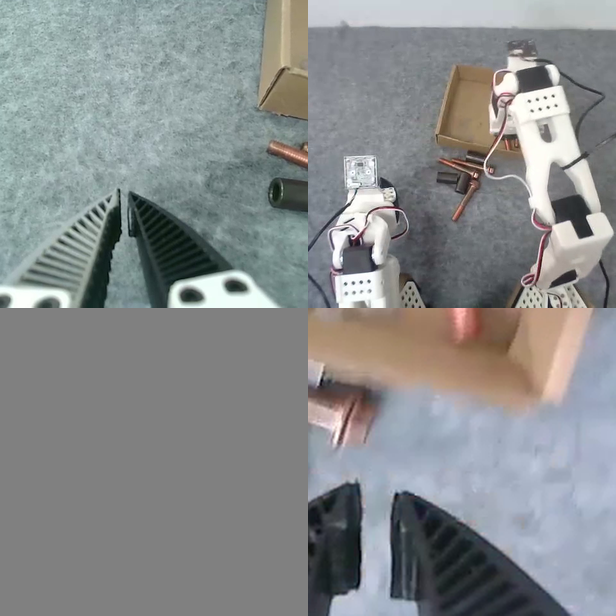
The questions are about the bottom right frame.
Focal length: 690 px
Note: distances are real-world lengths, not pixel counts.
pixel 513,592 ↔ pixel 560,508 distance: 12.5 cm
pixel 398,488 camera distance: 22.7 cm
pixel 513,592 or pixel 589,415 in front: pixel 513,592
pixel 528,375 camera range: 19.3 cm
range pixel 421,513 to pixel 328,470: 10.6 cm
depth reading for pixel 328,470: 22.5 cm
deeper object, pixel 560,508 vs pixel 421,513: pixel 560,508
